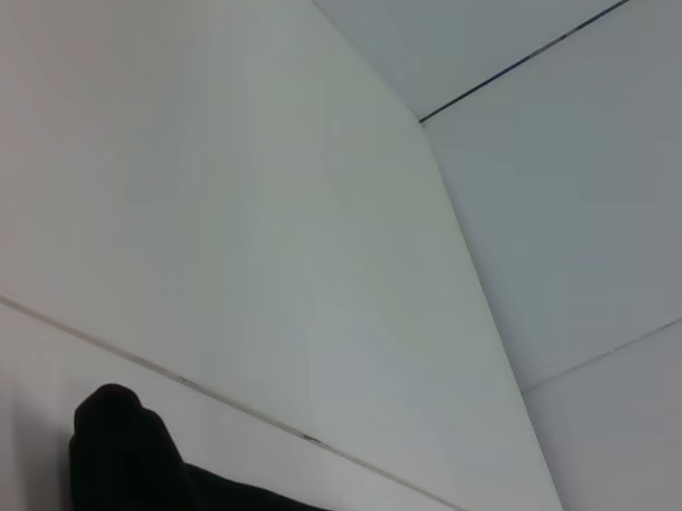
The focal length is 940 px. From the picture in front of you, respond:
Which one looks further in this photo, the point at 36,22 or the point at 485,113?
the point at 485,113

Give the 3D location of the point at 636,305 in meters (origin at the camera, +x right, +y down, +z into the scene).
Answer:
(0.299, 0.051, 0.959)

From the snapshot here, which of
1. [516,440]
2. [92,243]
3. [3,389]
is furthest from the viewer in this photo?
[516,440]

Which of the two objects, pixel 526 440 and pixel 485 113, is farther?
pixel 485 113

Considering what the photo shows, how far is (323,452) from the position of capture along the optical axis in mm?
550

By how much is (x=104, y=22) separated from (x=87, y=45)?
0.04 meters

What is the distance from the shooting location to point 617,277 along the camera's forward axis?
0.98 m

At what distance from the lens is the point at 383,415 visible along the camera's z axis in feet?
2.15

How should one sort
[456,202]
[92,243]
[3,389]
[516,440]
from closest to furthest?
[3,389], [92,243], [516,440], [456,202]

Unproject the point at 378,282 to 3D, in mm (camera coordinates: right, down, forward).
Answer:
(31, 22, 779)

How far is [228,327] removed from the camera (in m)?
0.53

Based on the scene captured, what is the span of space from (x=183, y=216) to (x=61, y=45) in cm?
11.3

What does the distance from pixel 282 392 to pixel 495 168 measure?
64.8 cm

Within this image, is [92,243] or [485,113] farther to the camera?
[485,113]

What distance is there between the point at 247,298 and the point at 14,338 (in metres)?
0.20

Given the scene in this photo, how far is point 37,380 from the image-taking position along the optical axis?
0.37 metres

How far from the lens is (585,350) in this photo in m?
0.97

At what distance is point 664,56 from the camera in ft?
3.42

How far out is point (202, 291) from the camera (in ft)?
1.70

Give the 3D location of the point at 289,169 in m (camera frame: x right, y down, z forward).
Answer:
(-0.040, -0.066, 0.720)

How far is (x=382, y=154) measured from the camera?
3.182 ft

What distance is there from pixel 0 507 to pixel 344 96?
0.69 m

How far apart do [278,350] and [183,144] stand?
0.460ft
